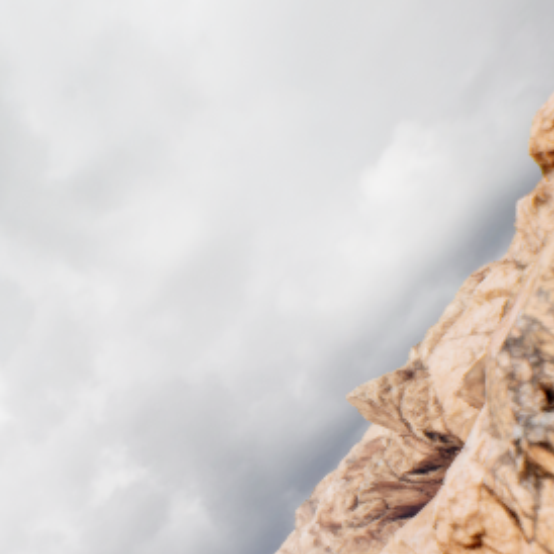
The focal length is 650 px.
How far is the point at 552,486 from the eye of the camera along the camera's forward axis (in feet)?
95.7

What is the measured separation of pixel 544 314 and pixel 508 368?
9.58ft

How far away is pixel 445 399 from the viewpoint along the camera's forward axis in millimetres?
56306

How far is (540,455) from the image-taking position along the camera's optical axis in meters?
29.0

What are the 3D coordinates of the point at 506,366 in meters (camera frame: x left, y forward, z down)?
(-9.85, 31.60, 4.47)

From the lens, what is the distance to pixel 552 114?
173ft

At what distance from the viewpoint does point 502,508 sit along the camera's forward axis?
3195 cm

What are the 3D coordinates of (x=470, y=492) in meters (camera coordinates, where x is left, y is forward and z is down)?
(-9.27, 33.73, 11.10)

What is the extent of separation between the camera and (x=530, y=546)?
99.4 feet

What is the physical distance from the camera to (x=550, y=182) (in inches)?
2078

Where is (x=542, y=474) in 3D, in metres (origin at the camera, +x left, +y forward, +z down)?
(-10.84, 29.36, 8.70)

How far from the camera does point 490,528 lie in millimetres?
32869

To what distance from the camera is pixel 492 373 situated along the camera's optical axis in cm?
3286
